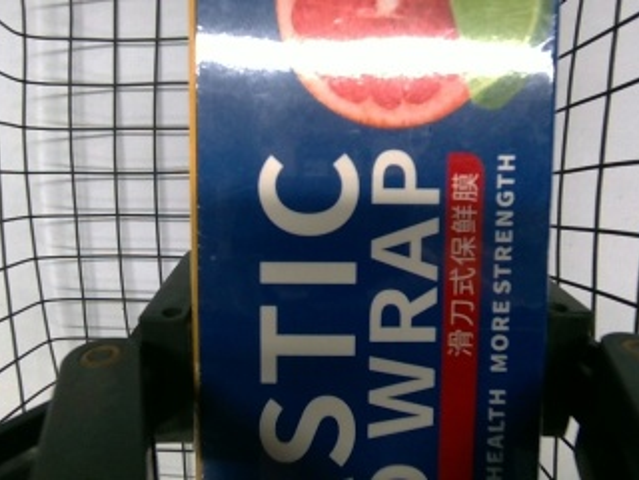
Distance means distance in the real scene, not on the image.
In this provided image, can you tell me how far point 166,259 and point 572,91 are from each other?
13.1 centimetres

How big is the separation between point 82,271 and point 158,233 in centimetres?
2.8

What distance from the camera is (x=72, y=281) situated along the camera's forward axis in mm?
137

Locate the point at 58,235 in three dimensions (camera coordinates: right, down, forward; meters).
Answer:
(-0.083, -0.002, 0.135)

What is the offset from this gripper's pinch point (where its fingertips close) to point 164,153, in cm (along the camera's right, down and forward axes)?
(-5.3, -3.5, 1.8)

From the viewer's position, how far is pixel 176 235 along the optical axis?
0.439 ft

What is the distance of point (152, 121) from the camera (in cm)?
12.9

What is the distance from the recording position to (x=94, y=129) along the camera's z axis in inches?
5.13

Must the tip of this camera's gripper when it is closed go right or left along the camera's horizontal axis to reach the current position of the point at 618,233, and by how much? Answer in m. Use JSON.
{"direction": "right", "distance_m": 0.079}

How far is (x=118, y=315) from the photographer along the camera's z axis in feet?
0.452

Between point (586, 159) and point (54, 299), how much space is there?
170mm

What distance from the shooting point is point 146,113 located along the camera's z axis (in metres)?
0.129

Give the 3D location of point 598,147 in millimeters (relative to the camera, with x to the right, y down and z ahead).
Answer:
(81, -27, 128)

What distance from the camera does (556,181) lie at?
130 millimetres

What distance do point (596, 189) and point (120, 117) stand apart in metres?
0.144

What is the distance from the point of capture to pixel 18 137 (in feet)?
0.434

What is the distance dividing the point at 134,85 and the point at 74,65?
0.020 m

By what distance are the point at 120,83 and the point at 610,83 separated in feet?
0.469

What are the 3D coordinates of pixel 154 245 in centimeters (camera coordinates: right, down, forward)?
(-5.2, 0.2, 13.5)

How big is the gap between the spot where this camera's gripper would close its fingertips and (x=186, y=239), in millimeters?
53

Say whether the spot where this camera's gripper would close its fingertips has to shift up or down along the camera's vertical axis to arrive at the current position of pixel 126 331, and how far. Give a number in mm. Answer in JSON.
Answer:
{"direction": "down", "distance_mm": 21}

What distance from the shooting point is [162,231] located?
0.439 ft
